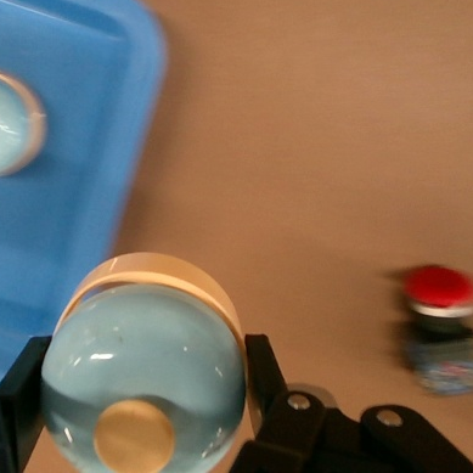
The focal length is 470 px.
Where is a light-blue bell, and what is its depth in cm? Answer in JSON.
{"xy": [142, 376], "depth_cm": 11.4}
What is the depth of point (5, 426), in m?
0.107
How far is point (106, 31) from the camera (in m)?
0.274
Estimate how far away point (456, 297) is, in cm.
28.0
